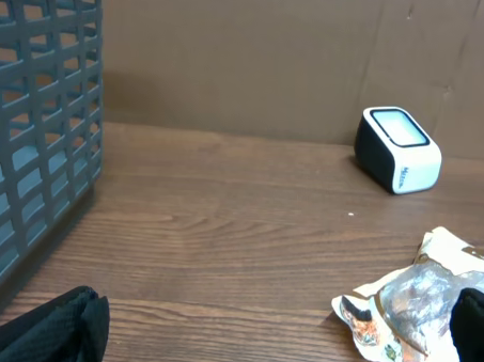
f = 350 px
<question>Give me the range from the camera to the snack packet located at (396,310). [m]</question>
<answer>0.284 m</answer>
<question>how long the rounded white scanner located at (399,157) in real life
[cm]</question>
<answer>14.3 cm</answer>
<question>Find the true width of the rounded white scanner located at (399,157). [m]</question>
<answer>0.100 m</answer>
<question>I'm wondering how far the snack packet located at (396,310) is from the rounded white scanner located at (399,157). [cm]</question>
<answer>24.3 cm</answer>
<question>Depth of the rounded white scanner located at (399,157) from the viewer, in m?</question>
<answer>0.469 m</answer>
